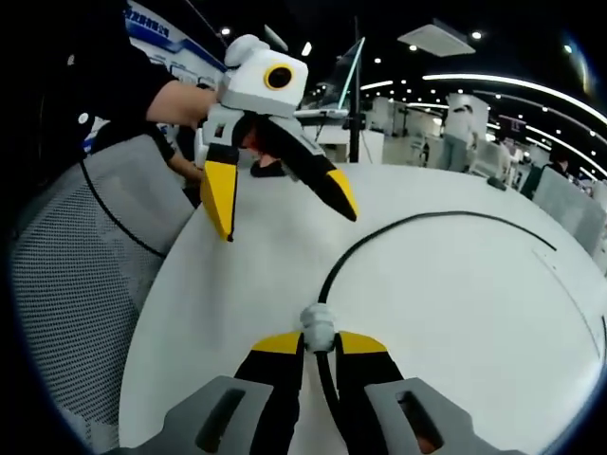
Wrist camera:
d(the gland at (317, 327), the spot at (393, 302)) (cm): 8.7
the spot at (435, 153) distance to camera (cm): 301.8
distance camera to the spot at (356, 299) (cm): 16.7
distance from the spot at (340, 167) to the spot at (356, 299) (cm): 44.9
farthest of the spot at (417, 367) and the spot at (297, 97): spot at (297, 97)
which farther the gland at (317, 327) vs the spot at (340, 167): spot at (340, 167)
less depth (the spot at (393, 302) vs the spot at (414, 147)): spot at (393, 302)
